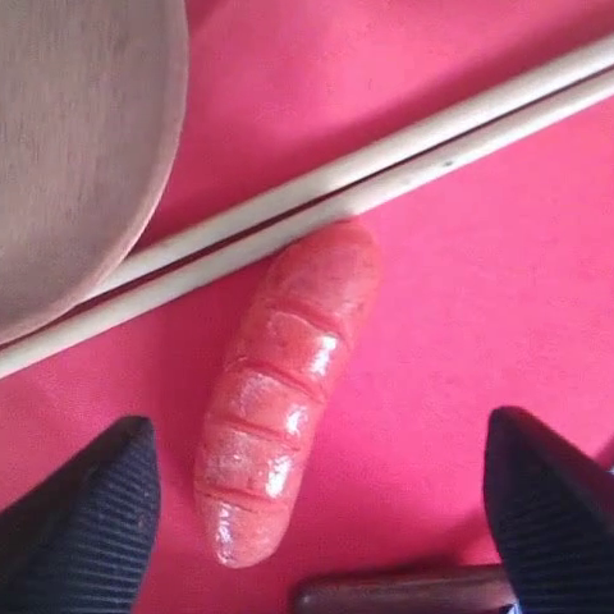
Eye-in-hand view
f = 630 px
how far ahead of the gripper tips is the sausage along its axis
Answer in cm. Tell me briefly.
Approximately 3.0cm.

From the jaws, how far left or right is the sausage in cm? Answer in a sentence.
It comes to 0.9cm left.

